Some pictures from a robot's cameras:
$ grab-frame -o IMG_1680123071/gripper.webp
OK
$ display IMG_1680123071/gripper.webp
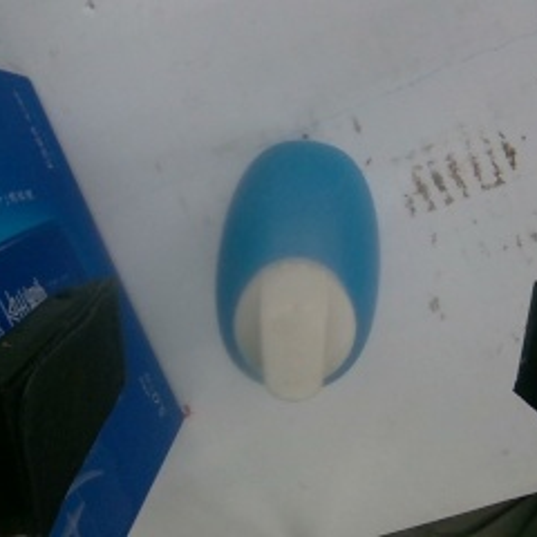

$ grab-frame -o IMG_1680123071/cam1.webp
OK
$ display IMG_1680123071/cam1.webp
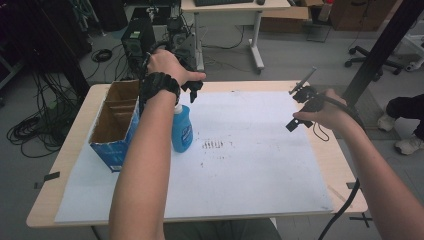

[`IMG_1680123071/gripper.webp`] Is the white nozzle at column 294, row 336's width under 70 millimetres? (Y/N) Y
